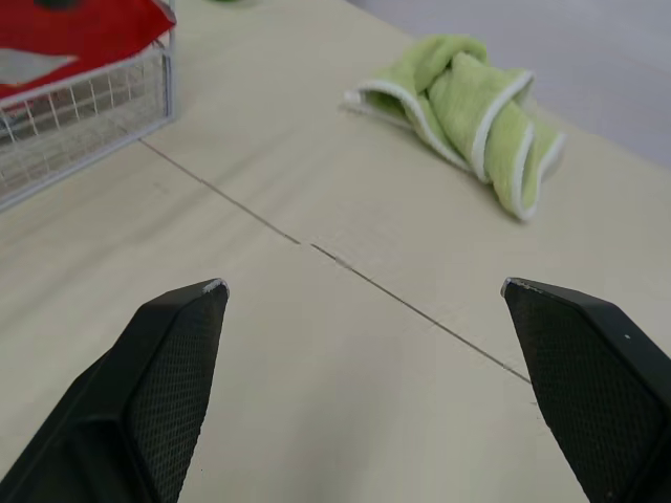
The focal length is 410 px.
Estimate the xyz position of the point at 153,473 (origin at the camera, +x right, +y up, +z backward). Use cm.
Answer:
(-2.8, -3.3, -6.1)

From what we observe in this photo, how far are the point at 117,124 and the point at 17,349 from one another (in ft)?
0.56

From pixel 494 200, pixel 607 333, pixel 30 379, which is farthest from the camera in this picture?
pixel 494 200

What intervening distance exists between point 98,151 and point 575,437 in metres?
0.30

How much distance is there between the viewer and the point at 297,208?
0.30m

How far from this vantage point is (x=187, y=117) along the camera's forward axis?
1.042 ft

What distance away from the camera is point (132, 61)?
10.42 inches

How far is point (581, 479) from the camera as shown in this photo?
2.82 inches

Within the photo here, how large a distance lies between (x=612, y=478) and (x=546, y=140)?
397 millimetres

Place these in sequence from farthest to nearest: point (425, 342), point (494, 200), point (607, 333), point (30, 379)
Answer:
point (494, 200), point (425, 342), point (30, 379), point (607, 333)

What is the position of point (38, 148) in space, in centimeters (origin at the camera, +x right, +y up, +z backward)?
(-19.1, 6.7, -25.9)

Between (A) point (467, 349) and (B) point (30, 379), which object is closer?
(B) point (30, 379)

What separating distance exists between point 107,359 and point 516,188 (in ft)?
1.14

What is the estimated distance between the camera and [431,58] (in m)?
0.39

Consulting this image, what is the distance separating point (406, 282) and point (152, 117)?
22.4 centimetres

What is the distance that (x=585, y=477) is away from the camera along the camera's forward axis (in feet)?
0.23

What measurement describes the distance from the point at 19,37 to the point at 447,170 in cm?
31.9

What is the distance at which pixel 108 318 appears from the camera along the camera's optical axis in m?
0.21

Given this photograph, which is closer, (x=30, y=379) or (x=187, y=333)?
(x=187, y=333)

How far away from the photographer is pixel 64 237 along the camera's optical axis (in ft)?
0.77

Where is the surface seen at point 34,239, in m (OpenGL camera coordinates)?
(-0.170, 0.008, -0.227)

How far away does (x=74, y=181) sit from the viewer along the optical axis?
0.835 ft
